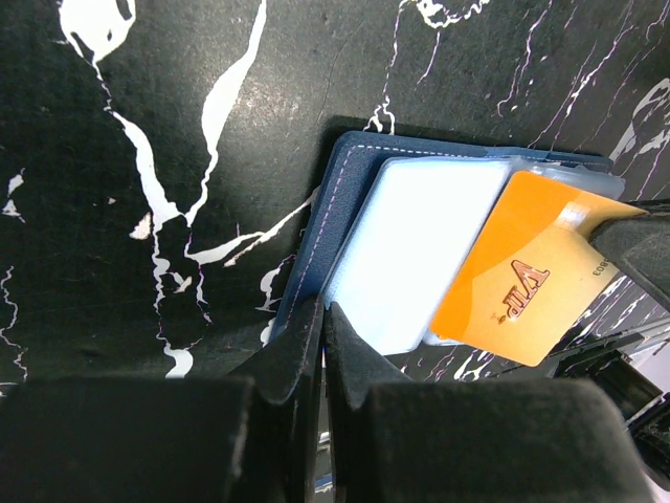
Find the depth of the orange credit card. [cm] Tell me briefly. -> About 16.9 cm from the camera.
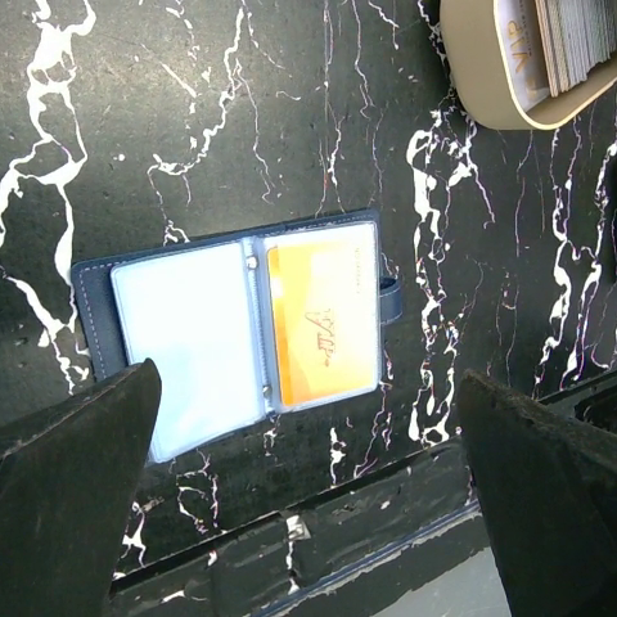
Find the depth of the orange credit card. [cm] Tell me briefly. -> About 25.6 cm from the camera.
